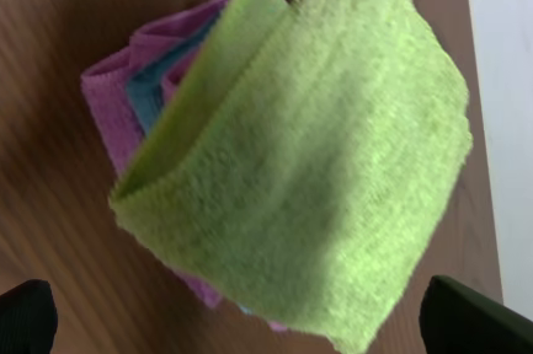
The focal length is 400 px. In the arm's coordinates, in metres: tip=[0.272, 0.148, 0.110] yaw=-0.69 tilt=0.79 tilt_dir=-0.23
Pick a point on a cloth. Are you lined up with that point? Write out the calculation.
Cloth: pixel (281, 192)
Going straight down, the gripper lands at: (145, 253)
Gap right in the image ≈ 0.043 m
Gap up in the image ≈ 0.016 m
Image right, in the arm's axes = (cos(yaw), sin(yaw)) = (cos(-0.69), sin(-0.69)) = (0.771, -0.637)
Image up, in the arm's axes = (-sin(yaw), cos(yaw)) = (0.637, 0.771)
Move = gap right × image right + gap up × image up = 0.043 × (0.771, -0.637) + 0.016 × (0.637, 0.771) = (0.043, -0.015) m
Target = tip + move = (0.272, 0.148) + (0.043, -0.015) = (0.315, 0.133) m
Length of the move = √(0.043² + (-0.015)²) = 0.046 m
Lined up (within 0.02 m)? 0.046 ≥ 0.02, so no
